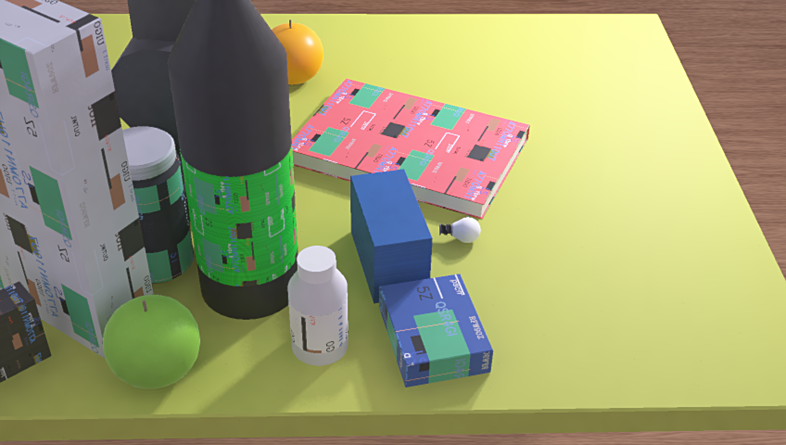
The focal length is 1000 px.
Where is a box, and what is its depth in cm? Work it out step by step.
Location: (435, 330)
Edge pixels: (389, 337), (479, 321)
Apparent size = √((479 - 389)² + (337 - 321)²) = 91 px
Real size ≈ 7.6 cm
Distance from the camera = focal length · real size / apparent size = 1000 · 7.6 / 91 = 83.5 cm
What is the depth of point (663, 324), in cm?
86.2
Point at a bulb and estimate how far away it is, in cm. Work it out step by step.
Location: (462, 230)
Edge pixels: (439, 230), (479, 230)
Apparent size = 479 - 439 = 40 px
Real size ≈ 3.7 cm
Distance from the camera = focal length · real size / apparent size = 1000 · 3.7 / 40 = 92.5 cm
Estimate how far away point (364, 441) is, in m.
1.775
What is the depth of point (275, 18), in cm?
126.1
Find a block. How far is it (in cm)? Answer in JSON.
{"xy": [388, 230], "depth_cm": 84.7}
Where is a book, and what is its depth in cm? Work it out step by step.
Location: (413, 140)
Edge pixels: (312, 116), (508, 172)
Apparent size = √((508 - 312)² + (172 - 116)²) = 204 px
Real size ≈ 21.8 cm
Distance from the camera = focal length · real size / apparent size = 1000 · 21.8 / 204 = 106.9 cm
